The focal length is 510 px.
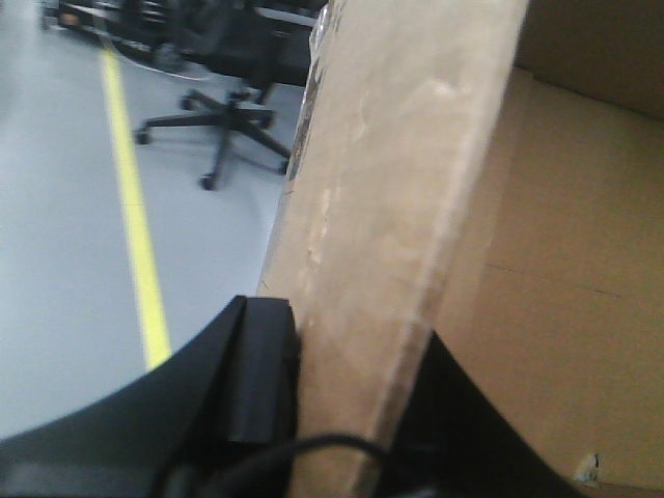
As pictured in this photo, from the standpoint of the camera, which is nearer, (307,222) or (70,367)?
(307,222)

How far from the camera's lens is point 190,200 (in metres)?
1.889

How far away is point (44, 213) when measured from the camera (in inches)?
62.60

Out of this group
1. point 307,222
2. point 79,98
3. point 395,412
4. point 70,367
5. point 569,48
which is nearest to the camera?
point 395,412

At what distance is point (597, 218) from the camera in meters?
0.348

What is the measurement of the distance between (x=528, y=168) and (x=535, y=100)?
0.046m

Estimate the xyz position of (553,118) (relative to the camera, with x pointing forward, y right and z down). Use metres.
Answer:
(0.345, 0.156, -0.071)

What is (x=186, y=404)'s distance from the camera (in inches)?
2.77

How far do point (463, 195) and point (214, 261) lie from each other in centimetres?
169.9

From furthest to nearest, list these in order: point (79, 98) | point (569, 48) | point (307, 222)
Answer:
1. point (79, 98)
2. point (569, 48)
3. point (307, 222)

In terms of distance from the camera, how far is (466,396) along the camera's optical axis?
0.255 feet

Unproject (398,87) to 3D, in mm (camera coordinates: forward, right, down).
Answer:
(102, 16, -27)

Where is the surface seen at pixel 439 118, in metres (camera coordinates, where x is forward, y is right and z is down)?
(0.078, 0.018, -0.016)

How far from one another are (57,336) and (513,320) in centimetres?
134.3

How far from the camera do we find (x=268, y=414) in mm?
80

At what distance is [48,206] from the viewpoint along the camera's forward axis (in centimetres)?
161.4

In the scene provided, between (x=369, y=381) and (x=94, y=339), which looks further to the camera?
(x=94, y=339)

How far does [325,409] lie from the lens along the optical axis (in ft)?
0.262

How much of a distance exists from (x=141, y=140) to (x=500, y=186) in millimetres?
1971

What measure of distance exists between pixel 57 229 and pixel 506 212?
150.6 centimetres

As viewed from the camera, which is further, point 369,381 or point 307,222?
point 307,222

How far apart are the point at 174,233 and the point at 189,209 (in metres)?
0.153

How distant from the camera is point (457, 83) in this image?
0.251 ft
